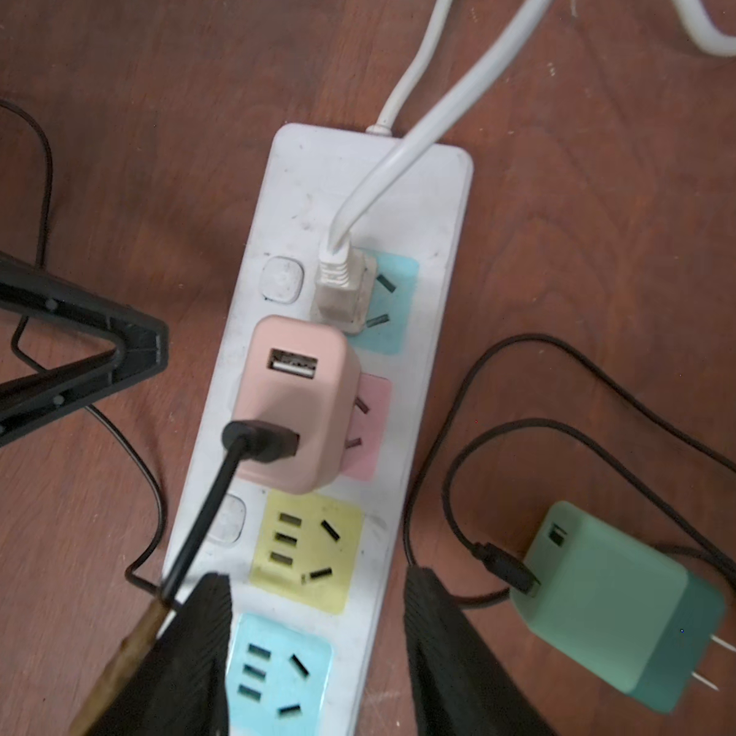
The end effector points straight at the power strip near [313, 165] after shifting 0.01 metres to the left and 0.08 metres up.
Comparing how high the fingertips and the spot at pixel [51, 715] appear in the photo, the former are higher.
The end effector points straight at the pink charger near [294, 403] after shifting 0.01 metres to the left and 0.04 metres up.
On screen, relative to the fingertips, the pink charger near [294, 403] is higher.
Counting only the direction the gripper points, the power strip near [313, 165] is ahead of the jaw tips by 0.11 metres.
